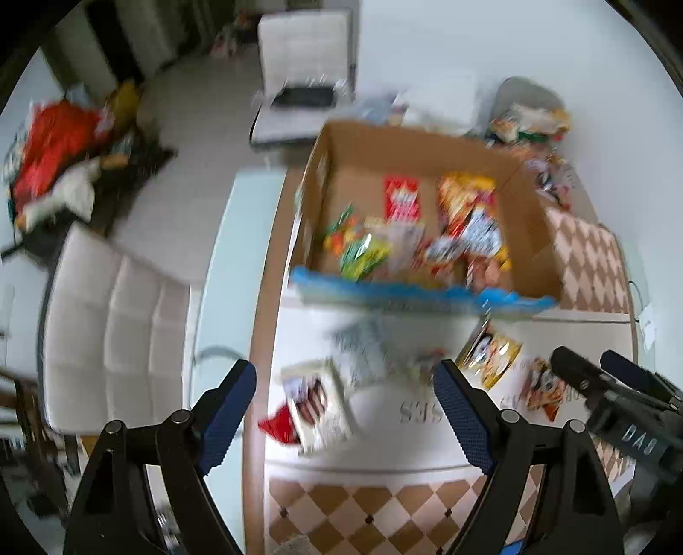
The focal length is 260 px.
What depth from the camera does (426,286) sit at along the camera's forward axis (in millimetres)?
320

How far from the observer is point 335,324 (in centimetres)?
34.3

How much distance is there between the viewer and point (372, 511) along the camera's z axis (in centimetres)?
26.2

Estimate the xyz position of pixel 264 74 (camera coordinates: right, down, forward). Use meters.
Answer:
(-0.360, -0.971, 0.858)

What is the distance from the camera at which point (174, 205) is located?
1254 millimetres

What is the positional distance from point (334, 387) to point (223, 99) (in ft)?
7.73

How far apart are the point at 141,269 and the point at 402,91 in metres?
1.10

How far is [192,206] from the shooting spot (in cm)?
124.8

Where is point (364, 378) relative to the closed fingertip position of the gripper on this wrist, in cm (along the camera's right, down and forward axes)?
(2.6, 7.5, 17.6)

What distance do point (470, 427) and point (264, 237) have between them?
381 millimetres

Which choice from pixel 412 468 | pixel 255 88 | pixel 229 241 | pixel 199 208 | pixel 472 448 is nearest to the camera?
pixel 472 448

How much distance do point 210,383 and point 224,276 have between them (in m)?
0.16

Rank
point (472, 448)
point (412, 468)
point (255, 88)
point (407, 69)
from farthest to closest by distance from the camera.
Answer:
point (255, 88) → point (407, 69) → point (412, 468) → point (472, 448)

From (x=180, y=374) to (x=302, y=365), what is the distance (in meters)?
0.47

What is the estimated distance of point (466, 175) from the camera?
1.268ft

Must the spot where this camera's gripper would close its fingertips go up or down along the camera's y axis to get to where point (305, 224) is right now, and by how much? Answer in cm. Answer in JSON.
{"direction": "up", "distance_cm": 11.0}

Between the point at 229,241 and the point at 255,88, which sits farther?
the point at 255,88

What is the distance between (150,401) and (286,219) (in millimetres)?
519

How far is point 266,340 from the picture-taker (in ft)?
1.11

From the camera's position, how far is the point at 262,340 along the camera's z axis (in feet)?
1.11

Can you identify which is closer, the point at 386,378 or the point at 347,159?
the point at 386,378

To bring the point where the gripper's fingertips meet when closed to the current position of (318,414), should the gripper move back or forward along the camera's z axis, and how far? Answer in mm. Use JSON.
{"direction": "forward", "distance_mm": 154}

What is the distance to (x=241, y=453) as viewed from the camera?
0.950 feet

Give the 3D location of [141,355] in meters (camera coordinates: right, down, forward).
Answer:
(-0.458, 0.152, 0.452)

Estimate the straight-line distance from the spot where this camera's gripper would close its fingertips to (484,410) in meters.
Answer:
0.07

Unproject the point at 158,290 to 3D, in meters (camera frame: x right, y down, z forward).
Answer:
(-0.444, 0.004, 0.518)

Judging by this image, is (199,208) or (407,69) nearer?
(407,69)
